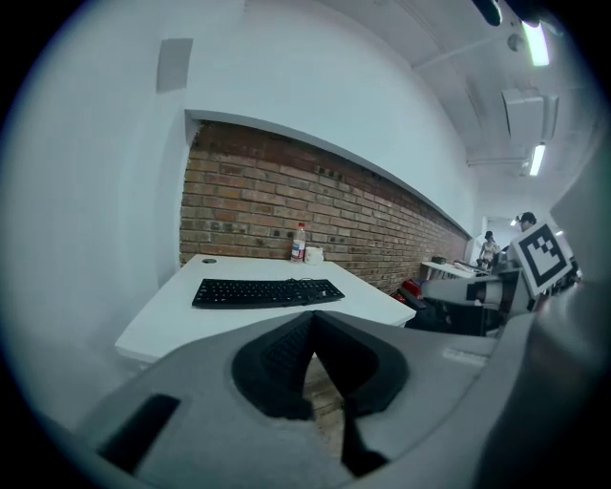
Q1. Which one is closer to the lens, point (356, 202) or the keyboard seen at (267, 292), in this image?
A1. the keyboard seen at (267, 292)

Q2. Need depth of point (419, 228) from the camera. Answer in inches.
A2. about 54.4 in

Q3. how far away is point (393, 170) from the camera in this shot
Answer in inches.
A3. about 33.8 in

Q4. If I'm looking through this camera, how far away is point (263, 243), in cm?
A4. about 75.7 cm

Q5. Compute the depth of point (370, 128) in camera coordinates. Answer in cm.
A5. about 72.2 cm

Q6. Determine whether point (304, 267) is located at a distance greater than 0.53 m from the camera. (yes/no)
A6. yes

